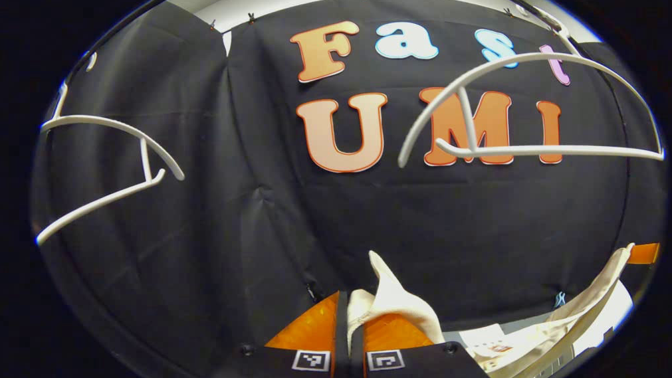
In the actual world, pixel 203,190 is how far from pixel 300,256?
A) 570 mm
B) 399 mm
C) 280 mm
A) 570 mm
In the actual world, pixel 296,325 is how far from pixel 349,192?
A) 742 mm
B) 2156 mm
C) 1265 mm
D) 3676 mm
A) 742 mm
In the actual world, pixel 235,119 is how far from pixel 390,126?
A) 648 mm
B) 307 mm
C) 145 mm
A) 648 mm
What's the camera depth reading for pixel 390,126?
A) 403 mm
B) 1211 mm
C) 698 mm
C) 698 mm
